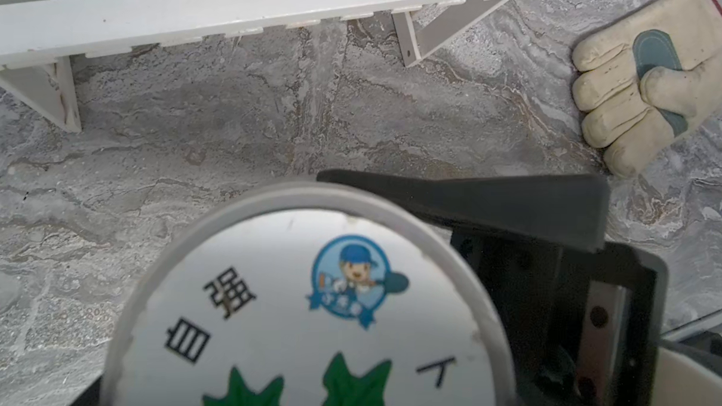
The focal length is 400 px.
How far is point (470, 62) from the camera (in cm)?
39.0
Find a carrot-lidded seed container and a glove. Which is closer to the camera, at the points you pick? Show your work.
Carrot-lidded seed container: at (309, 389), depth ≈ 7.7 cm
Glove: at (659, 68), depth ≈ 42.4 cm
Comparison: 7.7 < 42.4
Closer to the camera: carrot-lidded seed container
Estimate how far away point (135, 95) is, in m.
0.307
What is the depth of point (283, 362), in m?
0.077
